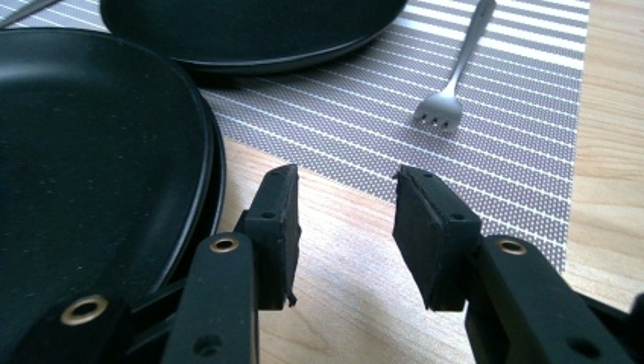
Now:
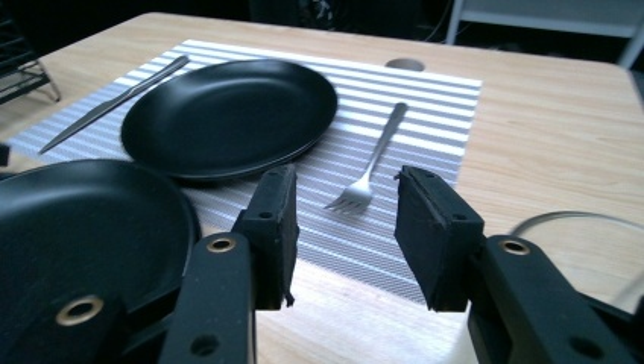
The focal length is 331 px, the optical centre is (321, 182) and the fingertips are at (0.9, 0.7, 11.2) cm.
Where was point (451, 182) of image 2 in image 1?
[572, 103]
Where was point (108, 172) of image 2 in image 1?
[78, 47]
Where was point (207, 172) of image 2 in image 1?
[224, 60]
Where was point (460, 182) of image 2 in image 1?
[585, 104]
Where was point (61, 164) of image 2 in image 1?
[4, 29]
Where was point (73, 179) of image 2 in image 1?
[25, 56]
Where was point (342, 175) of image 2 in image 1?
[415, 83]
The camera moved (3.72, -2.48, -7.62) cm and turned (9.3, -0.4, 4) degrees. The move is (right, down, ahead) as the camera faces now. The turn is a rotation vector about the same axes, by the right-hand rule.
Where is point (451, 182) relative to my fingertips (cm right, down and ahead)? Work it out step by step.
Match in image 1: (572, 103)
Lens distortion: small
With the camera's turn undone = (572, 103) rotated by (-9.3, 0.4, -4) degrees = (564, 141)
Shift in x = 564 - 451 = 113 px
Pixels from centre = 564 - 321 = 243 px
Depth = (focal length × move right - pixels from centre × move ahead) / shift = (331 × 3.72 - 243 × (-7.62)) / 113 = (1231.32 - (-1851.66)) / 113 = 3082.98 / 113 = 27.3 cm
Right of the camera = (x - centre x) × depth / focal length = (451 - 321) × 27.3 / 331 = 10.7 cm
Down from the camera = (y - centre y) × depth / focal length = (182 - 182) × 27.3 / 331 = 0.0 cm
From the fingertips = (right, down, depth) - fingertips = (10.7, 0.0, 27.3) - (0.9, 0.7, 11.2) = (9.8, -0.7, 16.1) cm
Would closing now pinch that exact spot? no
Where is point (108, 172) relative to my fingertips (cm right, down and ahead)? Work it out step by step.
Match in image 1: (78, 47)
Lens distortion: small
With the camera's turn undone = (78, 47) rotated by (-9.3, 0.4, -4) degrees = (86, 123)
Shift in y = 123 - 172 = -49 px
Pixels from centre = 123 - 182 = -59 px
Depth = (focal length × move down - pixels from centre × move ahead) / shift = (331 × (-2.48) - (-59) × (-7.62)) / (-49) = (-820.88 - 449.58) / (-49) = -1270.46 / (-49) = 25.9 cm
Right of the camera = (x - centre x) × depth / focal length = (108 - 321) × 25.9 / 331 = -16.7 cm
Down from the camera = (y - centre y) × depth / focal length = (172 - 182) × 25.9 / 331 = -0.8 cm
From the fingertips = (right, down, depth) - fingertips = (-16.7, -0.8, 25.9) - (0.9, 0.7, 11.2) = (-17.6, -1.5, 14.7) cm
Would closing now pinch that exact spot? no
